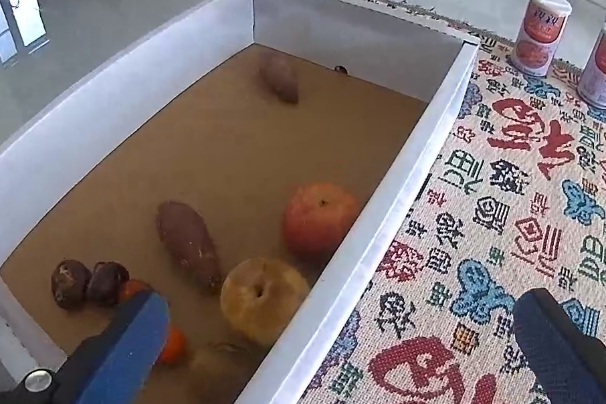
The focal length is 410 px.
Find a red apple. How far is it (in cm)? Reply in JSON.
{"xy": [319, 213], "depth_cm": 30.6}
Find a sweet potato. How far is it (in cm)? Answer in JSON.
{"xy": [182, 227], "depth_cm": 30.9}
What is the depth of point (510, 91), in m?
0.523
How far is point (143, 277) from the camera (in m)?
0.311
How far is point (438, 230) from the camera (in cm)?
36.9
